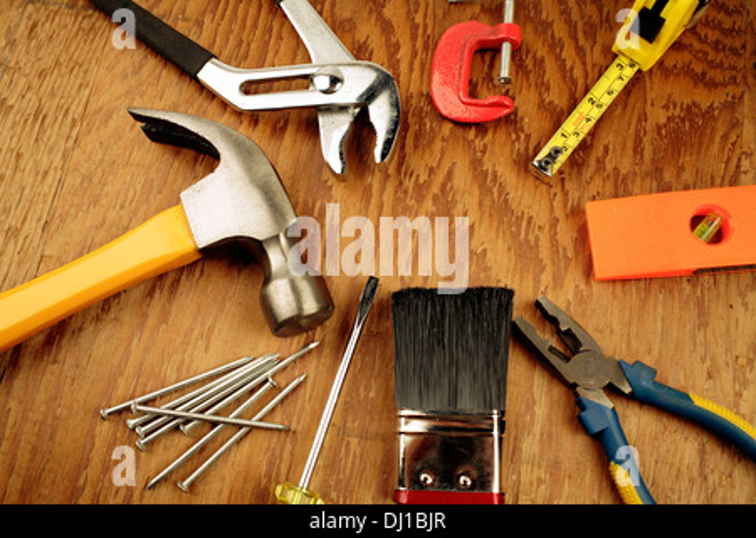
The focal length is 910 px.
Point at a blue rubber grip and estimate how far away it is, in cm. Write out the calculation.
Position in the image: (614, 448)
Edges: (582, 397), (645, 503)
Size in pixels = √((645 − 582)² + (503 − 397)²) = 123 px
True size ≈ 6.4 cm
Distance = focal length × true size ÷ size in pixels = 910 × 6.4 ÷ 123 = 47.3 cm
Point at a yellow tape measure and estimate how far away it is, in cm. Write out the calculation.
Position in the image: (583, 116)
Edges: (538, 174), (630, 59)
Size in pixels = √((630 − 538)² + (174 − 59)²) = 147 px
True size ≈ 8.5 cm
Distance = focal length × true size ÷ size in pixels = 910 × 8.5 ÷ 147 = 52.6 cm
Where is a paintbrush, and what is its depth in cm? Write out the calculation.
Position in the image: (451, 394)
Edges: (447, 503), (452, 295)
Size in pixels = √((452 − 447)² + (503 − 295)²) = 208 px
True size ≈ 10.7 cm
Distance = focal length × true size ÷ size in pixels = 910 × 10.7 ÷ 208 = 46.8 cm
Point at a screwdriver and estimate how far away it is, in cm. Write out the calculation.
Position in the image: (315, 451)
Edges: (294, 503), (375, 278)
Size in pixels = √((375 − 294)² + (503 − 278)²) = 239 px
True size ≈ 11.8 cm
Distance = focal length × true size ÷ size in pixels = 910 × 11.8 ÷ 239 = 44.9 cm
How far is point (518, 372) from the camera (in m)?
0.49
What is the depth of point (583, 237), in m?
0.51
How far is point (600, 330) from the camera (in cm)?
50.0
